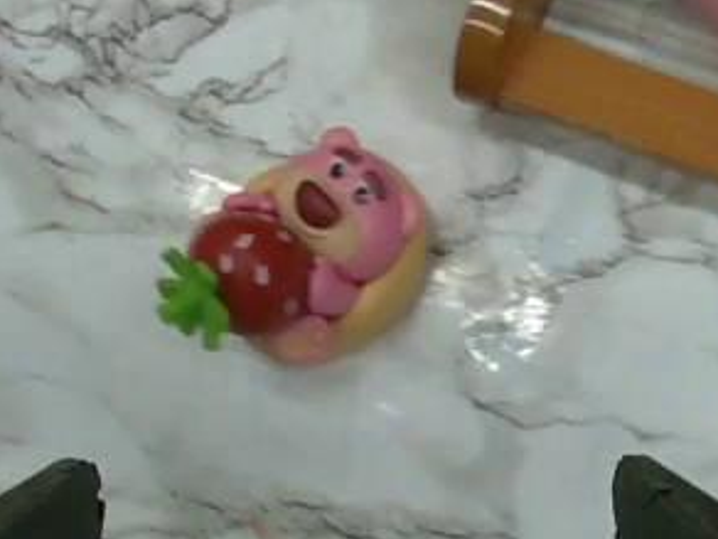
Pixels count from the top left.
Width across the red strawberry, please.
Looks like 0.034 meters.
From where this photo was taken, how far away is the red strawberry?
0.224 meters from the camera.
